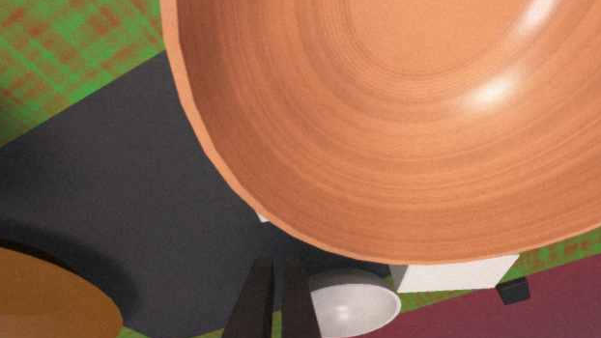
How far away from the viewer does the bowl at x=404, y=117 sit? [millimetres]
Approximately 158 mm
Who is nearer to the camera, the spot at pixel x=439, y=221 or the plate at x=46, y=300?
The spot at pixel x=439, y=221
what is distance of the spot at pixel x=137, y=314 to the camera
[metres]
Approximately 0.291 m
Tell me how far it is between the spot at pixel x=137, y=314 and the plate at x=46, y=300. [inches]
Approximately 2.6 in
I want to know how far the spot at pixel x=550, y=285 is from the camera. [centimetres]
Approximately 228.1 cm
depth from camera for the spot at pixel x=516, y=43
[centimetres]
Approximately 14.4 cm
